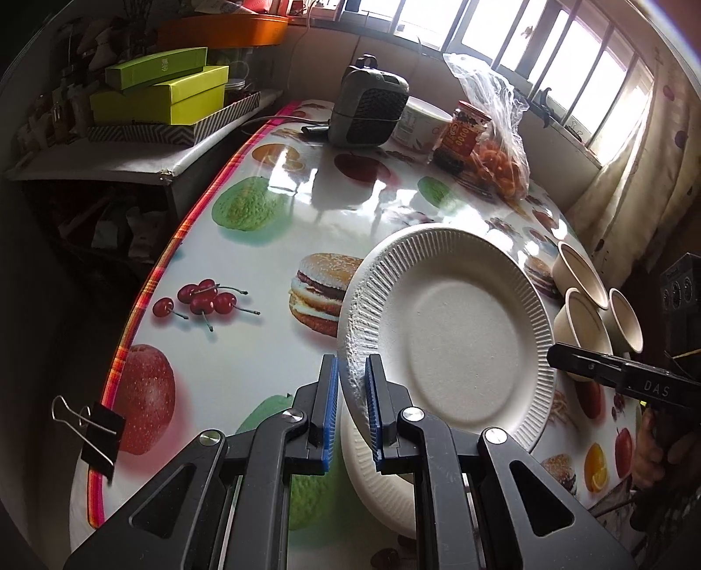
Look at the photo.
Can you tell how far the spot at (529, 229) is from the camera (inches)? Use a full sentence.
The spot at (529, 229) has a depth from the camera of 16.1 inches.
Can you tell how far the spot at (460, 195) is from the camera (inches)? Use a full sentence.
The spot at (460, 195) has a depth from the camera of 15.2 inches.
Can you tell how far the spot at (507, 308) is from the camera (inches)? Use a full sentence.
The spot at (507, 308) has a depth from the camera of 7.0 inches.
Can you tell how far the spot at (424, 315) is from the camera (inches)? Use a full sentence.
The spot at (424, 315) has a depth from the camera of 6.2 inches.
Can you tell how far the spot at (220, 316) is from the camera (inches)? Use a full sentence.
The spot at (220, 316) has a depth from the camera of 7.1 inches.
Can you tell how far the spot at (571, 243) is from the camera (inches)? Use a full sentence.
The spot at (571, 243) has a depth from the camera of 17.4 inches.
